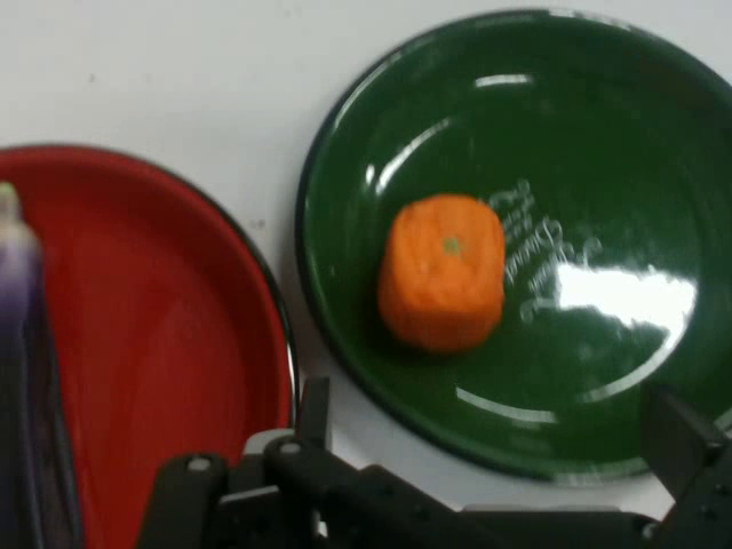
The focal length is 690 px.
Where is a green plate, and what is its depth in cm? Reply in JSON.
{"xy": [570, 119], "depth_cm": 35.2}
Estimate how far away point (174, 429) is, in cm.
30.4
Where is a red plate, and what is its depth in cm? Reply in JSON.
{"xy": [166, 305], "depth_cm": 32.3}
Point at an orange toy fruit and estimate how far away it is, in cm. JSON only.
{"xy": [440, 277], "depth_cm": 28.4}
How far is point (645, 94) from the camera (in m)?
0.349
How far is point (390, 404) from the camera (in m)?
0.279
